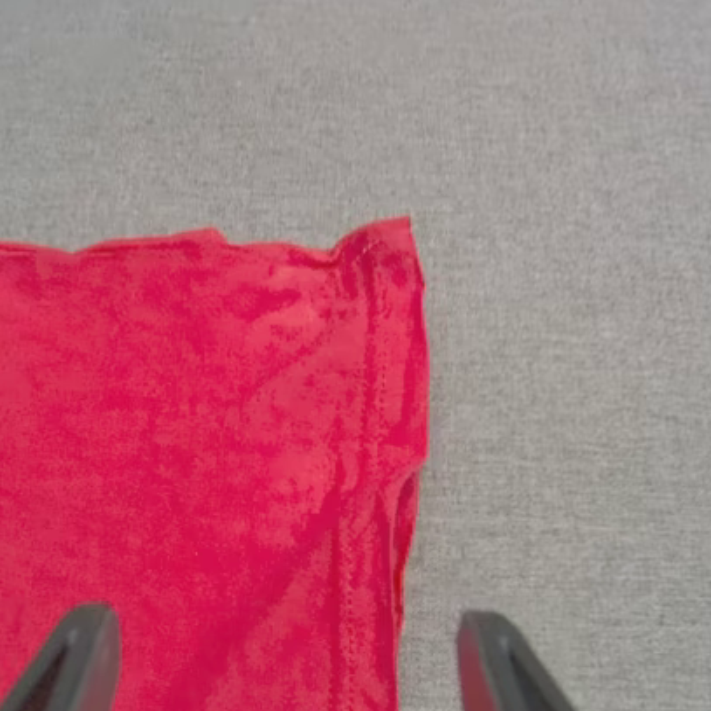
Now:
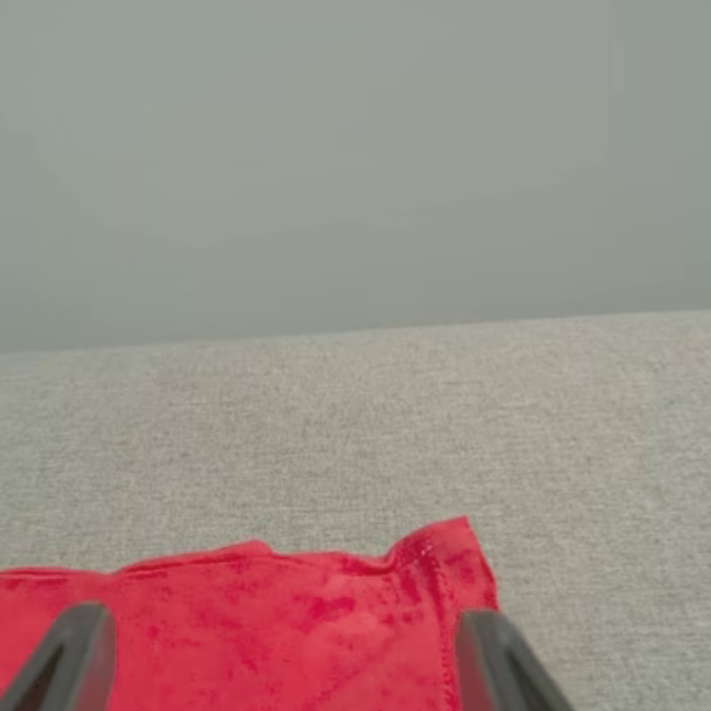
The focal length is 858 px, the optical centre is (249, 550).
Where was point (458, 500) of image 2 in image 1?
[413, 192]
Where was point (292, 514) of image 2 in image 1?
[252, 198]
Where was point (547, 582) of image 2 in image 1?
[479, 284]
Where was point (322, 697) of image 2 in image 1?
[257, 383]
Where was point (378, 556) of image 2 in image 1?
[325, 249]
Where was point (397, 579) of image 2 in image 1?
[339, 273]
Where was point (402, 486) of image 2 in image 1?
[363, 173]
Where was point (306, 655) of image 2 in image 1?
[247, 344]
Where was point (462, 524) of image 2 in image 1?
[404, 225]
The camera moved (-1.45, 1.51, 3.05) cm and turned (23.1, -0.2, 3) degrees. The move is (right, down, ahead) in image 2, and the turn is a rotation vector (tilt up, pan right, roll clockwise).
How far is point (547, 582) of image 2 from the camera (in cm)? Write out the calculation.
Match in image 1: (479, 284)
Lens distortion: small
With the camera's turn undone = (479, 284) rotated by (-23.1, 0.2, -3) degrees = (468, 627)
Disparity in x = 468 - 547 = -79 px
Pixels from centre = 468 - 249 = 219 px
Depth = (focal length * move right - pixels from centre * move ahead) / disparity = (858 * (-1.45) - 219 * 3.05) / (-79) = (-1244.1 - 667.95) / (-79) = -1912.05 / (-79) = 24.2 cm
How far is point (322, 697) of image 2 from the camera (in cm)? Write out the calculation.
Match in image 1: (257, 383)
Lens distortion: small
With the camera's turn undone = (257, 383) rotated by (-23.1, 0.2, -3) degrees = (260, 733)
Disparity in x = 260 - 322 = -62 px
Pixels from centre = 260 - 249 = 11 px
Depth = (focal length * move right - pixels from centre * move ahead) / disparity = (858 * (-1.45) - 11 * 3.05) / (-62) = (-1244.1 - 33.55) / (-62) = -1277.65 / (-62) = 20.6 cm
